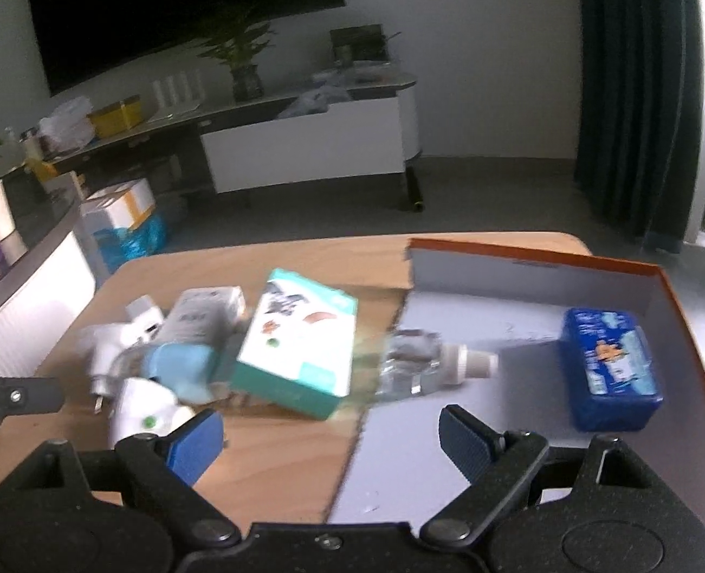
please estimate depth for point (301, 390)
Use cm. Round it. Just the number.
24
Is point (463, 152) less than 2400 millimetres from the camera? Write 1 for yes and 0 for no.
1
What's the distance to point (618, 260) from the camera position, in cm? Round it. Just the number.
28
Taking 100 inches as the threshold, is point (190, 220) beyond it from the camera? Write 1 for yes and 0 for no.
0
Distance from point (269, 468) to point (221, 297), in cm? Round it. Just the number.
17
